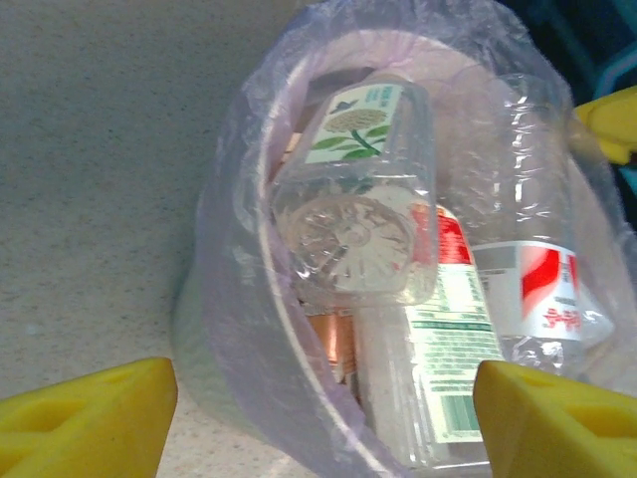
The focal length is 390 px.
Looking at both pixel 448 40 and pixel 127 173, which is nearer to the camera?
pixel 448 40

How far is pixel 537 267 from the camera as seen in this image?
205mm

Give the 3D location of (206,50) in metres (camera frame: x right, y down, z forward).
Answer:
(-0.153, -0.258, 0.527)

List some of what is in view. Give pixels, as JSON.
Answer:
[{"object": "clear flower-label bottle", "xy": [358, 199]}]

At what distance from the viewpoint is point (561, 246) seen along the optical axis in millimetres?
216

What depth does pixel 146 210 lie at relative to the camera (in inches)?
16.31

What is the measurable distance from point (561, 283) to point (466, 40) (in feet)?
0.497

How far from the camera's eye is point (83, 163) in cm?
39.9

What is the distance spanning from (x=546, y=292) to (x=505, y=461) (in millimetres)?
149

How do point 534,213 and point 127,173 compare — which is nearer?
point 534,213

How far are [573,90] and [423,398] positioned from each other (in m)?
0.624

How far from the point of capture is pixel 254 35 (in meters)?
0.581

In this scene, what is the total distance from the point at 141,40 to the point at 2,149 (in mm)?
217

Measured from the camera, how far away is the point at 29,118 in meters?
0.388

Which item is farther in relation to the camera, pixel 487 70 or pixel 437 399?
pixel 487 70

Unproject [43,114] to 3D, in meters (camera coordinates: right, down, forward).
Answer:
(-0.285, -0.129, 0.396)

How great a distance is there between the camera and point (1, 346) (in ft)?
1.042

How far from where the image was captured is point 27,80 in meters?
0.400
